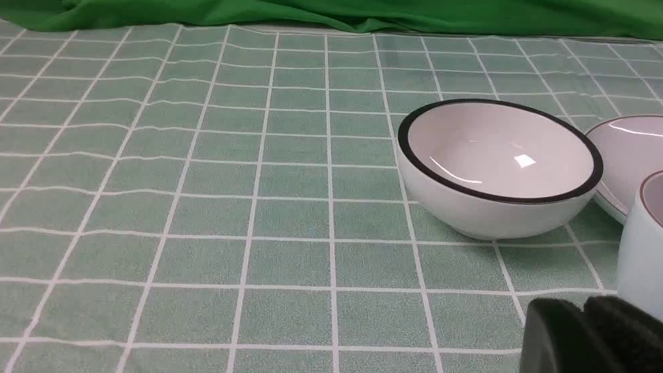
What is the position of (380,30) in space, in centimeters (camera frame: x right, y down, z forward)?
(5.0, -15.9, 62.1)

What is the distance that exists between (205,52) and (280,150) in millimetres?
179

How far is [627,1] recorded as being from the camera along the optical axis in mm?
619

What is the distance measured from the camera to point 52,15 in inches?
23.06

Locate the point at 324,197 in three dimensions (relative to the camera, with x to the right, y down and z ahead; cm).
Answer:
(-0.4, 0.7, 37.8)

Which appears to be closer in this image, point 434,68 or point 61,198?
point 61,198

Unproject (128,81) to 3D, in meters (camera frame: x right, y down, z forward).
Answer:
(-0.164, -0.085, 0.496)

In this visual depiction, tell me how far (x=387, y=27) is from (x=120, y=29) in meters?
0.260

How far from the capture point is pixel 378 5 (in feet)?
2.037

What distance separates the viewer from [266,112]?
467 millimetres

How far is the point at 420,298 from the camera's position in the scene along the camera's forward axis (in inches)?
12.21

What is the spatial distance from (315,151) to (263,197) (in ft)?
0.213

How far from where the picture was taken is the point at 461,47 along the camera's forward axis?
594 mm

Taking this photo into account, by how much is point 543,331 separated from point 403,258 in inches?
9.12

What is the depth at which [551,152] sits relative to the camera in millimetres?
353

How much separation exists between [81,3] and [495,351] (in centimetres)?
48.6

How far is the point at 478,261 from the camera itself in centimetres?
33.6

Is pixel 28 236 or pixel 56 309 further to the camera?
pixel 28 236

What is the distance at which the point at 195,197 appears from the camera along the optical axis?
0.371 m

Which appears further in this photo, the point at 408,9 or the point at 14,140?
the point at 408,9

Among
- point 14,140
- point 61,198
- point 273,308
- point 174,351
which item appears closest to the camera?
point 174,351

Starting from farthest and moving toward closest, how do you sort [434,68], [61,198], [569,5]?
[569,5] > [434,68] > [61,198]

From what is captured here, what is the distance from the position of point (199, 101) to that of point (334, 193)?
0.517ft
